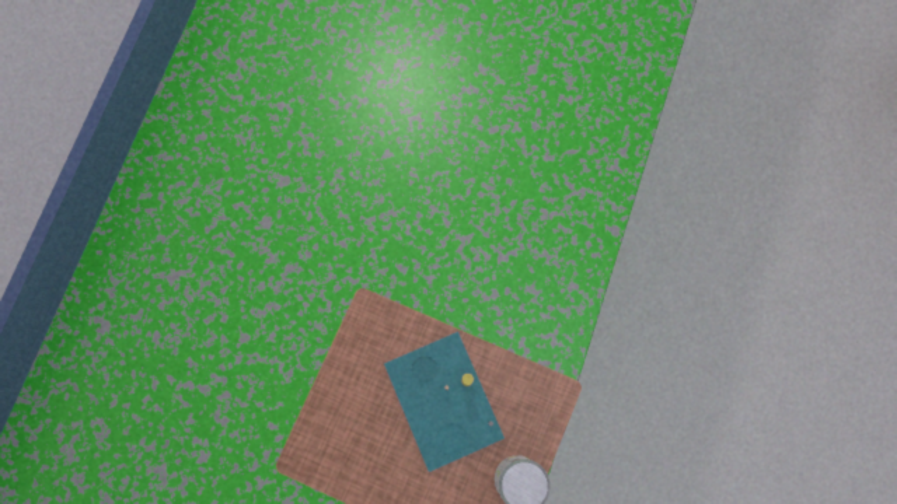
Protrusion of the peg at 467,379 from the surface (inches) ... 2.1
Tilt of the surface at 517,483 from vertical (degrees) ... 90
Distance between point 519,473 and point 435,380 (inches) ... 7.9
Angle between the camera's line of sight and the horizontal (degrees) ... 78
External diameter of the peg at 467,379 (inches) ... 0.6
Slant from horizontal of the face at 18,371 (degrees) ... 90
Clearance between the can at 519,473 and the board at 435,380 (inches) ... 1.0
